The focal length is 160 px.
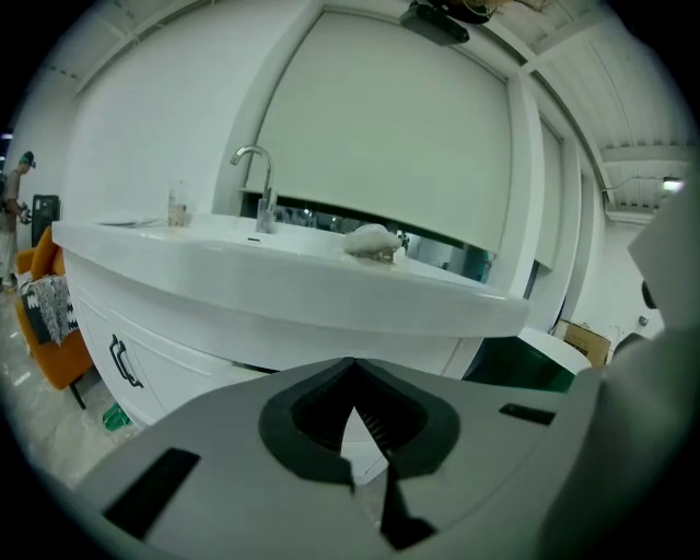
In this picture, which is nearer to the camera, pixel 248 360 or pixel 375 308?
pixel 375 308

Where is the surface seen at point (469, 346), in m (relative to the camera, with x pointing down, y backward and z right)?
(0.089, -0.180, 0.154)

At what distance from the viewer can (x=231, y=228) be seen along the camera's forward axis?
475 millimetres

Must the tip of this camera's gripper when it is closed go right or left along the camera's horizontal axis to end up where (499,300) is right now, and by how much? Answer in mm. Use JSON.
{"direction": "right", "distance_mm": 152}

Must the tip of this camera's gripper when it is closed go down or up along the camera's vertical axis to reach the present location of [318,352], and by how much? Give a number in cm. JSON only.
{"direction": "down", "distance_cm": 2.1}

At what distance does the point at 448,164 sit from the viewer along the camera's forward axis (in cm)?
71.0

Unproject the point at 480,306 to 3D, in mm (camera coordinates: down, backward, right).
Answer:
(29, -140, 130)

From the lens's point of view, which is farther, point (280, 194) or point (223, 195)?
point (280, 194)

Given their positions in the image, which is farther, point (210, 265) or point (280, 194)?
point (280, 194)

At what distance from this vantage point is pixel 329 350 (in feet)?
0.507

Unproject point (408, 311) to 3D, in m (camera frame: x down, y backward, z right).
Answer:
(0.028, -0.134, 0.048)

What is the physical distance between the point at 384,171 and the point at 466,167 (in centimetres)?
51.1

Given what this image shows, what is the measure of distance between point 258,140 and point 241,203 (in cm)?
32.3

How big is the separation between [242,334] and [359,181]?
0.762 m

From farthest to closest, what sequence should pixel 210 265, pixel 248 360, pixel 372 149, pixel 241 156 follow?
pixel 372 149, pixel 241 156, pixel 248 360, pixel 210 265

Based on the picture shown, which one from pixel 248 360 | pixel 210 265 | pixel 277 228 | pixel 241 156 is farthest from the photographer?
pixel 277 228

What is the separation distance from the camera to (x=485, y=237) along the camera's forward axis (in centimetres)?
84.2

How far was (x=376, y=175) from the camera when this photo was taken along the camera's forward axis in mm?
698

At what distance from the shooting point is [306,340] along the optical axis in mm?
150

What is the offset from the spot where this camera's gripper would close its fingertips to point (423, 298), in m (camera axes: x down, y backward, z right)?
(-0.037, -0.022, 0.053)

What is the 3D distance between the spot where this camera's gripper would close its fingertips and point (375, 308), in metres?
0.037

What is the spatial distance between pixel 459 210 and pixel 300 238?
2.778 ft

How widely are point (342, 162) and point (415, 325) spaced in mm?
786

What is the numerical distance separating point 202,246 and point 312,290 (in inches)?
3.74

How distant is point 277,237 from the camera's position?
0.490 m

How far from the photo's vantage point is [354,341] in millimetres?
152

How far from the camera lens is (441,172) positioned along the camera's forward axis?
2.359ft
